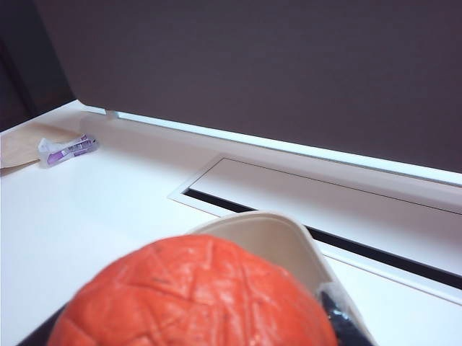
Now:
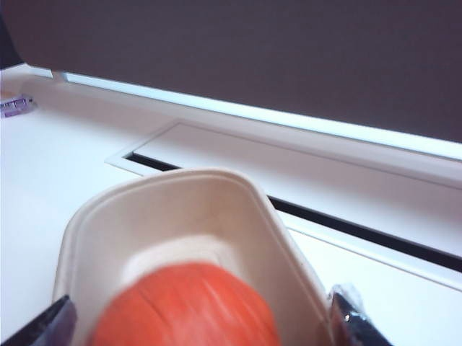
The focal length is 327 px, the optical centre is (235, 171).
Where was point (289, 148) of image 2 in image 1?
[319, 180]
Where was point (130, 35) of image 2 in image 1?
[178, 85]
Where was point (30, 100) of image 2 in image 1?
[94, 141]
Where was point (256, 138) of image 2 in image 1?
[290, 170]
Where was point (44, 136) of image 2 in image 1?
[113, 175]
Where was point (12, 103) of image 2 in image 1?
[80, 144]
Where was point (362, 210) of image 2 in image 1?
[383, 236]
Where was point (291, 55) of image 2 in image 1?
[318, 105]
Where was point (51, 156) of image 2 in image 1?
[124, 193]
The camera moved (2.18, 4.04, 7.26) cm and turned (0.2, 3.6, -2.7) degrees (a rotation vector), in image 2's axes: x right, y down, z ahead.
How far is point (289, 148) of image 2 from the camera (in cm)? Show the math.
Match in image 1: (319, 180)
Lens distortion: small
Without the rotation = (319, 180) rotated by (-0.2, -3.6, 2.7) degrees = (297, 184)
Shift in y = 184 − 148 = 36 px
Pixels from centre = 184 − 171 = 13 px
Depth = (focal length × move down − pixels from centre × move ahead) ÷ shift = (327 × 4.04 − 13 × 7.26) ÷ 36 = (1321.08 − 94.38) ÷ 36 = 1226.7 ÷ 36 = 34.1 cm
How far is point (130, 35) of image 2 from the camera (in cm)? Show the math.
Match in image 1: (178, 85)
Lens distortion: small
Without the rotation = (178, 85) rotated by (-0.2, -3.6, 2.7) degrees = (161, 82)
Shift in y = 82 − 35 = 47 px
Pixels from centre = 82 − 171 = -89 px
Depth = (focal length × move down − pixels from centre × move ahead) ÷ shift = (327 × 4.04 − (-89) × 7.26) ÷ 47 = (1321.08 − (-646.14)) ÷ 47 = 1967.22 ÷ 47 = 41.9 cm
